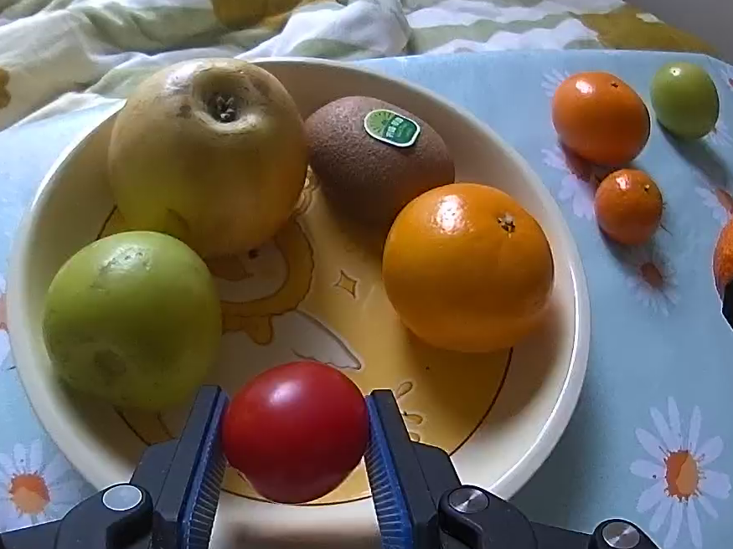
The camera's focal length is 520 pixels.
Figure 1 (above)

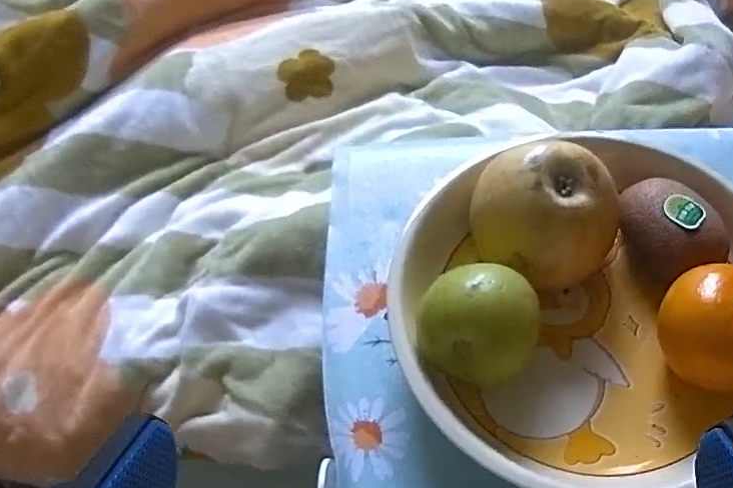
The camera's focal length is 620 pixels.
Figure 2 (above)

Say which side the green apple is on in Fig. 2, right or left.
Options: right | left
right
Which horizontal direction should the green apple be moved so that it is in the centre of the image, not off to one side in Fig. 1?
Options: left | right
right
